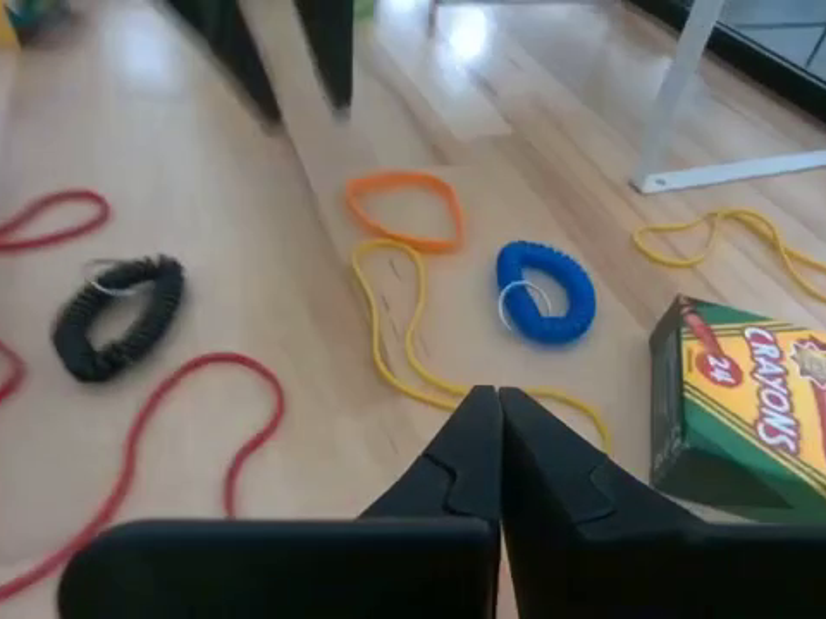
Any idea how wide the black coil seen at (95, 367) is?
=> ~5.2 cm.
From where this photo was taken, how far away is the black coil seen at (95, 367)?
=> ~18.7 cm.
